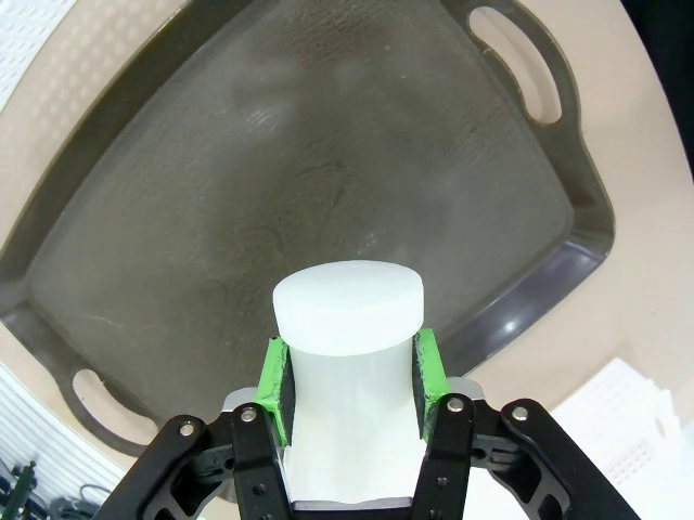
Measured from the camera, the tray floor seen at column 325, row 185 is 22.5cm away.
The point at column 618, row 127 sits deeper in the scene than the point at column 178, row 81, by 3.4cm.
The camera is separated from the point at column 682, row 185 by 24.8cm.
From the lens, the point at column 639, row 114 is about 22.2cm away.
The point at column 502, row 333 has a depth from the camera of 27.9cm.
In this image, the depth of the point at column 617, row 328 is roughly 29.7cm.
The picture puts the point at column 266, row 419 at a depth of 9.9cm.
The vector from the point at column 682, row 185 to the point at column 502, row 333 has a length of 21.5cm.
